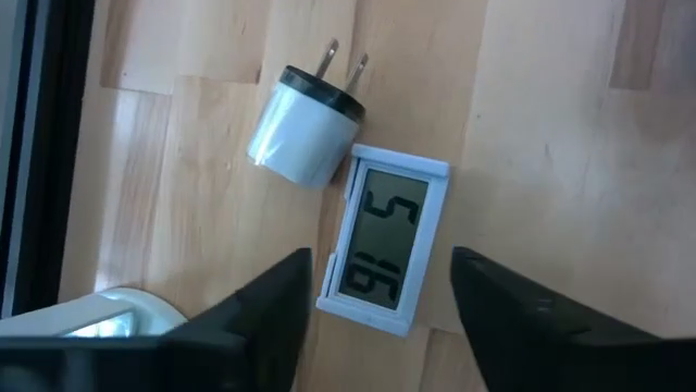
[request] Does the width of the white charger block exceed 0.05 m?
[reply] No.
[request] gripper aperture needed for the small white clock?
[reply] 0.034 m.
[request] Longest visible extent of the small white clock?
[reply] 0.063 m.
